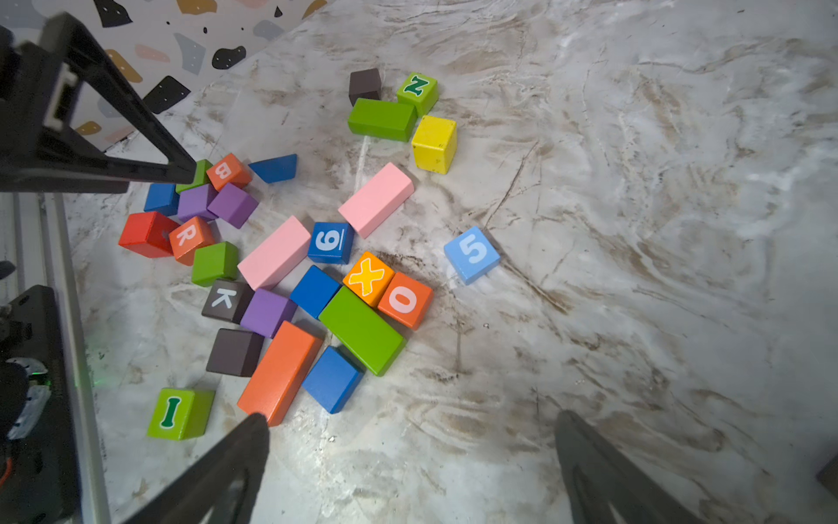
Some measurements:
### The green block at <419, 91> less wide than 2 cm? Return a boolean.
False

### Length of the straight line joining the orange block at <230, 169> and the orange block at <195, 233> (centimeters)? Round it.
6 cm.

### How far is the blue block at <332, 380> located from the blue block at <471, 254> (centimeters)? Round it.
12 cm.

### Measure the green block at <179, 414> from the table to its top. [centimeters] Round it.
2 cm.

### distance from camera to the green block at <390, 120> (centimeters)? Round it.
27 cm.

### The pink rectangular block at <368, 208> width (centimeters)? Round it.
3 cm.

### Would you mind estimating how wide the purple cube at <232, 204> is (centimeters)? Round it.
3 cm.

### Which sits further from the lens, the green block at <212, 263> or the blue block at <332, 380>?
The green block.

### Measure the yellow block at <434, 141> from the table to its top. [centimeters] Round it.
3 cm.

